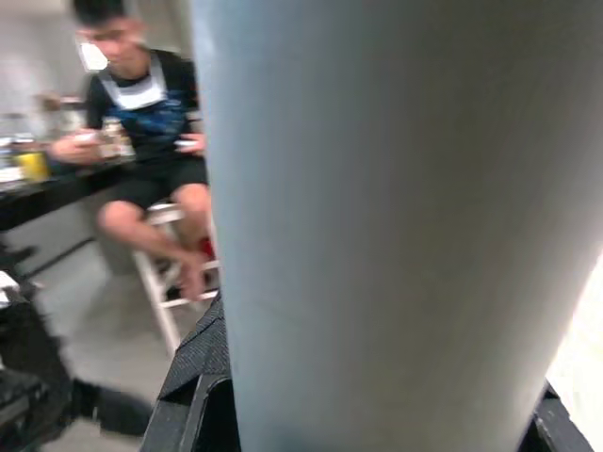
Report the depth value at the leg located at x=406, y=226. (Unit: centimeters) Around 4.8 cm.
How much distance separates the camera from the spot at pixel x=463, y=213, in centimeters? Around 4.7 cm.
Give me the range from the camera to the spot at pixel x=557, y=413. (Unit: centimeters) Around 6.5 cm.
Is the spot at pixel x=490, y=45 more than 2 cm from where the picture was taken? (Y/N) Y.
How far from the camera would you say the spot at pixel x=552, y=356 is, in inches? Around 2.5 in.
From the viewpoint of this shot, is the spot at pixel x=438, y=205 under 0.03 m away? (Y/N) N.
